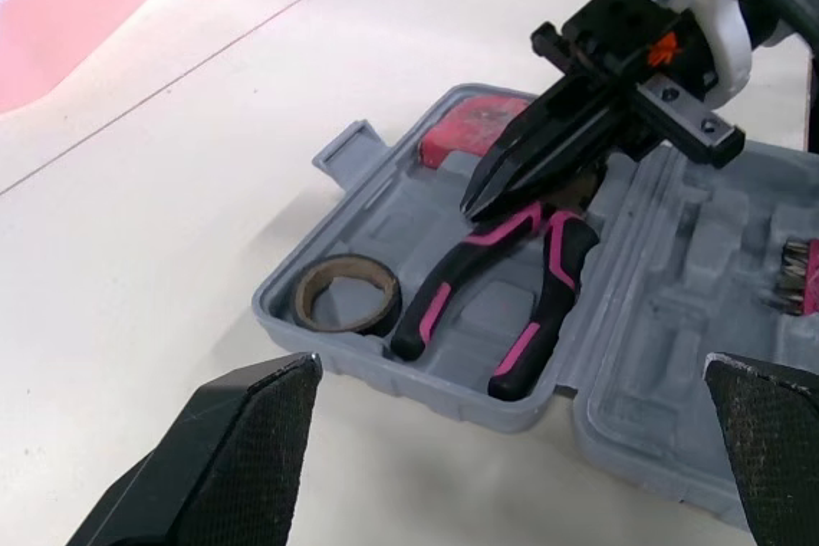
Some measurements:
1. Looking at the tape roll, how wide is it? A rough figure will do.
0.04 meters
